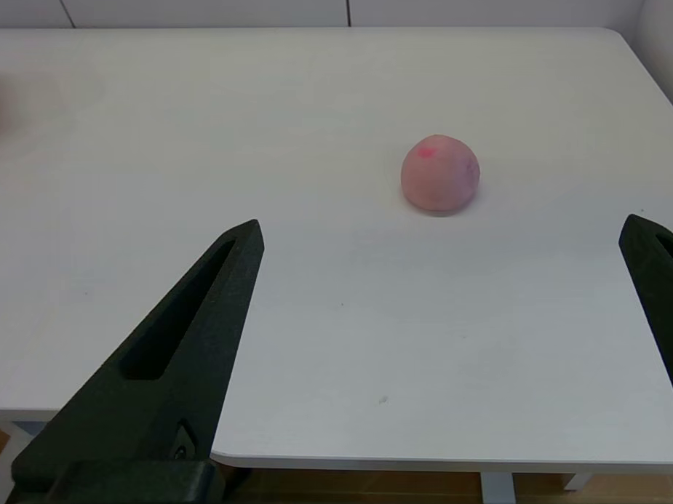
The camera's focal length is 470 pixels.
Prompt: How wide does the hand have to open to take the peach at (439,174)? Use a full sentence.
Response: The peach at (439,174) has a width of 6.2 cm.

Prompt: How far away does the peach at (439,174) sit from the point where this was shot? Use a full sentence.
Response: The peach at (439,174) is at a depth of 34.9 cm.

